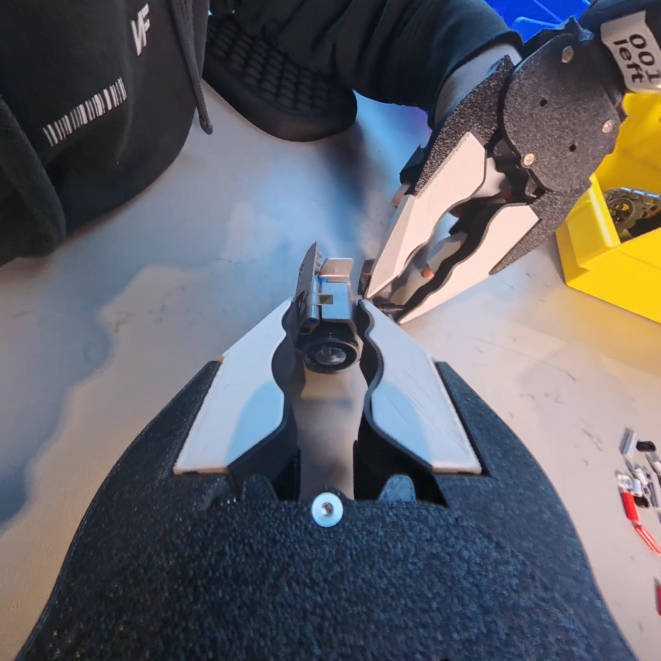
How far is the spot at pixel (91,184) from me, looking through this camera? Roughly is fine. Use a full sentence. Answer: Along the camera's viewing axis, the spot at pixel (91,184) is 16 centimeters out.
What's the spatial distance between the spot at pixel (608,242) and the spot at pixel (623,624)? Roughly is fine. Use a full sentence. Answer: The spot at pixel (608,242) and the spot at pixel (623,624) sit about 25 centimeters from each other.
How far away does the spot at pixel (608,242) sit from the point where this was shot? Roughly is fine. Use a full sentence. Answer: From the viewpoint of this photo, the spot at pixel (608,242) is 22 centimeters away.
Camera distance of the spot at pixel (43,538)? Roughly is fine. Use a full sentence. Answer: From the viewpoint of this photo, the spot at pixel (43,538) is 11 centimeters away.
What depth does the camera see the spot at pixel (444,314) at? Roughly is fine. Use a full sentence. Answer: The estimated depth of the spot at pixel (444,314) from the camera is 21 centimeters.
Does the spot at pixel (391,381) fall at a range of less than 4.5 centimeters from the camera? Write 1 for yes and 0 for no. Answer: 0
